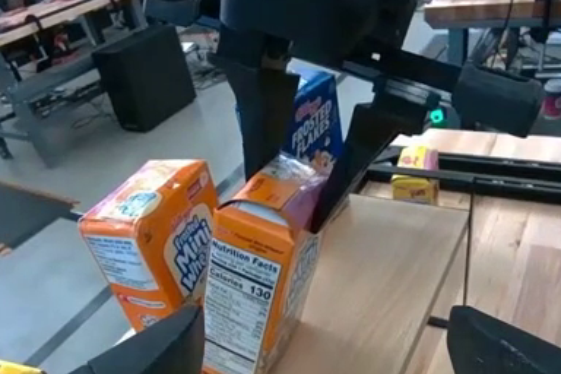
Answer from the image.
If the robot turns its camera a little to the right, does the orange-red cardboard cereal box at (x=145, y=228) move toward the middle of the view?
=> no
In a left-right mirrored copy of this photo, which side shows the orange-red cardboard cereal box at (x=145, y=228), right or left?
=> right
